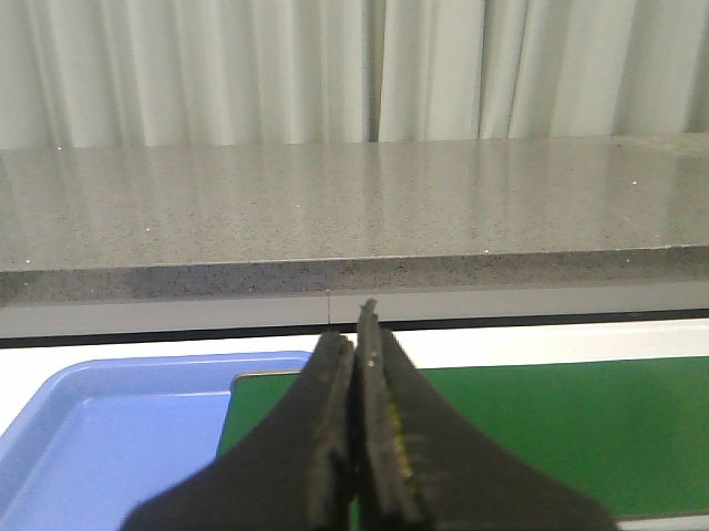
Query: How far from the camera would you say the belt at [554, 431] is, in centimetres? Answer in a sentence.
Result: The depth of the belt at [554, 431] is 37.4 centimeters.
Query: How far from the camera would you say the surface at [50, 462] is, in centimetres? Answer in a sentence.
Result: The depth of the surface at [50, 462] is 44.1 centimeters.
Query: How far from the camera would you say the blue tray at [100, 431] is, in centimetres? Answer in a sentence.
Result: The depth of the blue tray at [100, 431] is 47.5 centimeters.
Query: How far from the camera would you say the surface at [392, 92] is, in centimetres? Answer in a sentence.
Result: The depth of the surface at [392, 92] is 114.8 centimeters.
